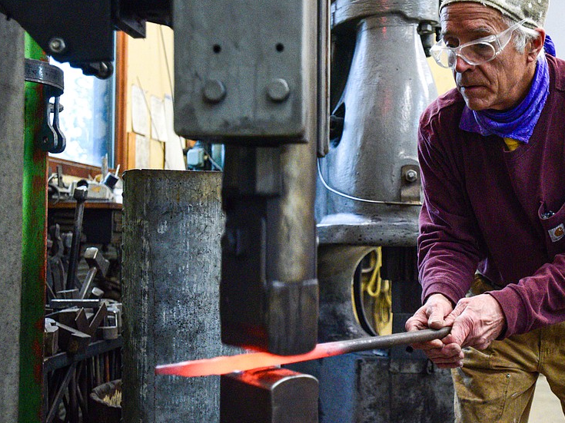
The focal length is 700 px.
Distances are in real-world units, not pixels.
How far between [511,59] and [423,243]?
503 mm

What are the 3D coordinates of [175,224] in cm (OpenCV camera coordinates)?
(-25, 3, 171)

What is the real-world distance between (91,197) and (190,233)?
5.79ft

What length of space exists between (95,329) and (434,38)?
4.85ft

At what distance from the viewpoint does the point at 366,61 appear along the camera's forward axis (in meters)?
2.31

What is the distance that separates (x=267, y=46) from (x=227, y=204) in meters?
0.20

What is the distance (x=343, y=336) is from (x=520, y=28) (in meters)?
1.31

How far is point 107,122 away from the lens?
14.8 feet

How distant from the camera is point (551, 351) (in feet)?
5.26

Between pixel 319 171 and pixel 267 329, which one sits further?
pixel 319 171

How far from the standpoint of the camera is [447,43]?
60.9 inches

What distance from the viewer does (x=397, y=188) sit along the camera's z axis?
219 cm

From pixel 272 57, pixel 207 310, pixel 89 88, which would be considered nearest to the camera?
pixel 272 57

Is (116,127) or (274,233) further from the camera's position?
(116,127)

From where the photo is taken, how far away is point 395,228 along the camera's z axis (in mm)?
2150

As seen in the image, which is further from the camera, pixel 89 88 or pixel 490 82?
pixel 89 88

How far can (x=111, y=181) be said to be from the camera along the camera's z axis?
360cm

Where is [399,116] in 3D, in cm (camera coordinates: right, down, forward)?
(37, -30, 221)

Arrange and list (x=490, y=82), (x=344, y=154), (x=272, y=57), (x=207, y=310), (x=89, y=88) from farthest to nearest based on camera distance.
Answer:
(x=89, y=88) → (x=344, y=154) → (x=207, y=310) → (x=490, y=82) → (x=272, y=57)

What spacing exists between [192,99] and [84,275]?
115 inches

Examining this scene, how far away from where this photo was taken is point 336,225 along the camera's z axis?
225 centimetres

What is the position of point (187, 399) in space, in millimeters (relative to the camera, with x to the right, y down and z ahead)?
(-231, 464, 1762)

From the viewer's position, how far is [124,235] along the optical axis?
1.78 m
